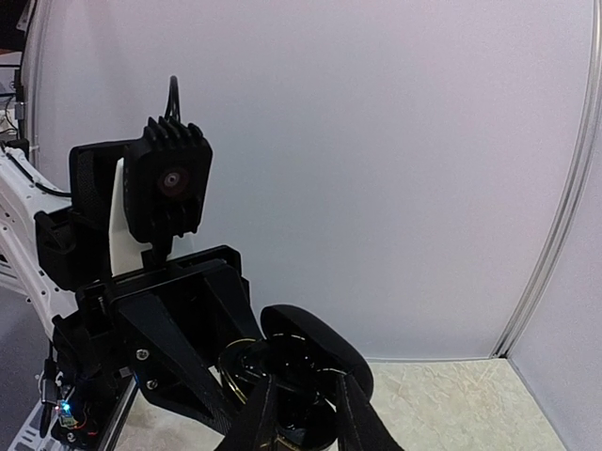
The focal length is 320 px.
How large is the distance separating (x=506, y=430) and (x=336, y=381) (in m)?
0.533

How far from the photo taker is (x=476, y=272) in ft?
1.798

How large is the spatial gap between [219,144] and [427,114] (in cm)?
31.7

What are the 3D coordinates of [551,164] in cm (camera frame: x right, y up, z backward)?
(47.0, 11.2, -47.2)

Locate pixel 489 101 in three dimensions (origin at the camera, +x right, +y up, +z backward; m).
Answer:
(0.304, 0.199, -0.435)

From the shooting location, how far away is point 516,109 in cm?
43.8

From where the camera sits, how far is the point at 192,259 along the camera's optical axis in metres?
0.178

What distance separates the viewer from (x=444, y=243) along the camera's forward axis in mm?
524

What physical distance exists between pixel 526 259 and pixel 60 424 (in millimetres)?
823

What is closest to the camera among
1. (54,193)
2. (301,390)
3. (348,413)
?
(348,413)

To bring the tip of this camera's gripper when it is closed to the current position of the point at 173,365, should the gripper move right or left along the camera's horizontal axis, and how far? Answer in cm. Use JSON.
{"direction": "left", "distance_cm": 5.4}

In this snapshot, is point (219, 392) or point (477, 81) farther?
point (477, 81)

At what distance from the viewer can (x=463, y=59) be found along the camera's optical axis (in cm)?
41.2

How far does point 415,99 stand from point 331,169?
169 mm

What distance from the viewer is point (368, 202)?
494 millimetres

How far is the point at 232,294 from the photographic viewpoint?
15.2 cm

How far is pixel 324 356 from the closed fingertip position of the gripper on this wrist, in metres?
0.013

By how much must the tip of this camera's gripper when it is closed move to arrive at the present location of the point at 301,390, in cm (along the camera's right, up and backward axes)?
(-0.2, -0.1, -0.1)

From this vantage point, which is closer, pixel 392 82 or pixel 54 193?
pixel 54 193

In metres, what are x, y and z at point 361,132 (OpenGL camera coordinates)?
(0.087, 0.136, -0.455)

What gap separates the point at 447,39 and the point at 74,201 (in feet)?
1.692

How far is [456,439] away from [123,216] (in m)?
0.522

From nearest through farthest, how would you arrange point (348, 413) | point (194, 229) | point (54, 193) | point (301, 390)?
point (348, 413), point (301, 390), point (194, 229), point (54, 193)

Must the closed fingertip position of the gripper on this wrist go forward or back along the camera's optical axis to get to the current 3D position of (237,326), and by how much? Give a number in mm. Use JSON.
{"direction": "forward", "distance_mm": 42}

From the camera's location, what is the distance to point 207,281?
15.6 centimetres

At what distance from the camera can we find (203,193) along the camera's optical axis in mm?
135

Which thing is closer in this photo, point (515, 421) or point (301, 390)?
point (301, 390)
